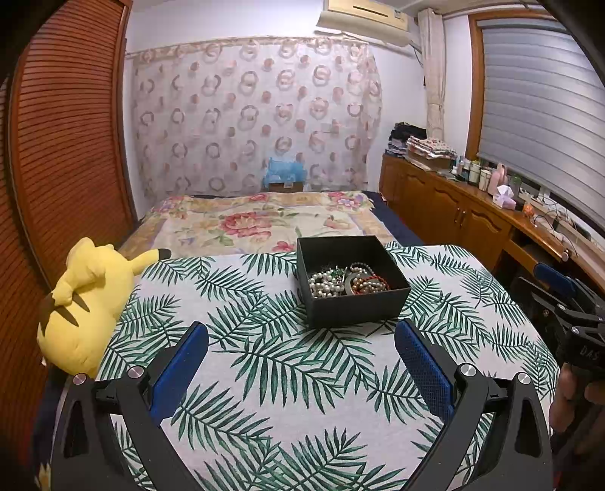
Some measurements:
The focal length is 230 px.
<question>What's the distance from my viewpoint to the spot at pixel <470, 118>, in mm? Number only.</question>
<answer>1286</answer>
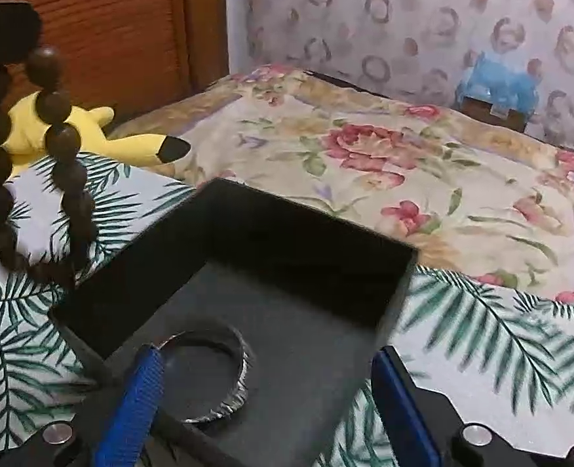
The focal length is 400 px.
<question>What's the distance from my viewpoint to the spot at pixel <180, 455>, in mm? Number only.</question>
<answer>164</answer>
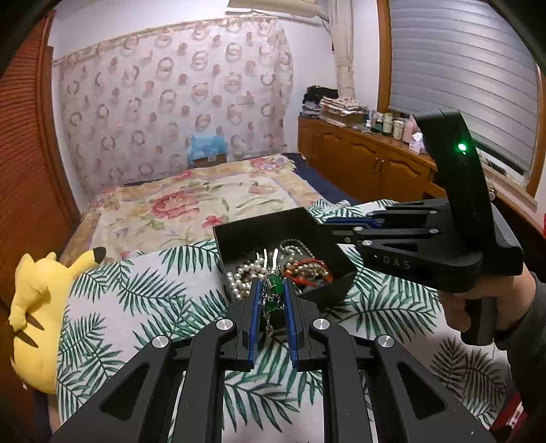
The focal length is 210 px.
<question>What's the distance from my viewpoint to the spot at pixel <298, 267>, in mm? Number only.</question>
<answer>250</answer>
